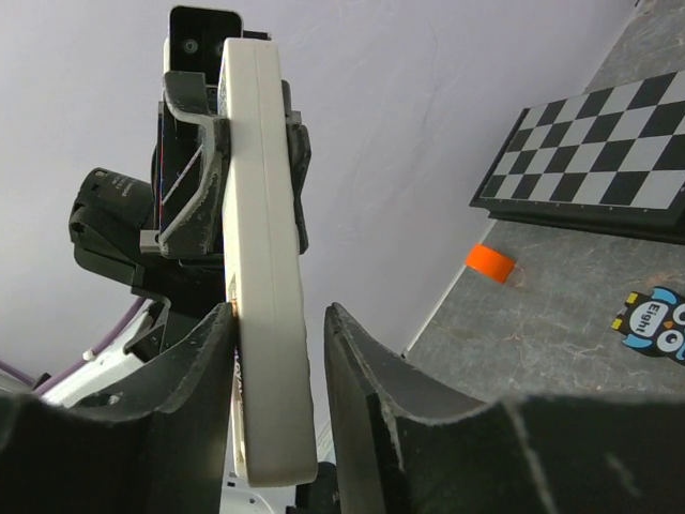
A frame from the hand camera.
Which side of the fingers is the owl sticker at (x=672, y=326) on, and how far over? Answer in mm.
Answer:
I'd say 293 mm right.
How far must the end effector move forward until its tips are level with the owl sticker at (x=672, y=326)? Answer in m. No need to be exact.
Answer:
Looks like 0.10 m.
